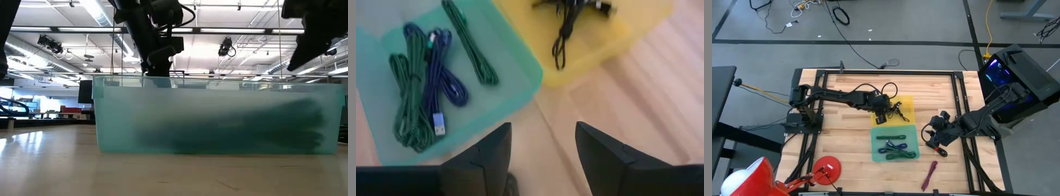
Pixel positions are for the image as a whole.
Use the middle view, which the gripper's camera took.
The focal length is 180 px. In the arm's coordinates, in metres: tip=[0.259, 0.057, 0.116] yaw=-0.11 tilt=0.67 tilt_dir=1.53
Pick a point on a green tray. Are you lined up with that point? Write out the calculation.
Green tray: at (518, 81)
Where the gripper would land if lowered straight down: (542, 143)
Error right in the image ≈ -0.033 m
Error up in the image ≈ 0.089 m
Image right, in the arm's axes = (cos(yaw), sin(yaw)) = (cos(-0.11), sin(-0.11)) = (0.994, -0.110)
Image up, in the arm's axes = (-sin(yaw), cos(yaw)) = (0.110, 0.994)
Move = error right * image right + error up * image up = -0.033 * (0.994, -0.110) + 0.089 * (0.110, 0.994) = (-0.023, 0.092) m
Target = tip + move = (0.259, 0.057) + (-0.023, 0.092) = (0.236, 0.149) m
Distance to move = sqrt((-0.023)^2 + 0.092^2) = 0.095 m
Lined up (within 0.02 m)? 0.095 >= 0.02, so no
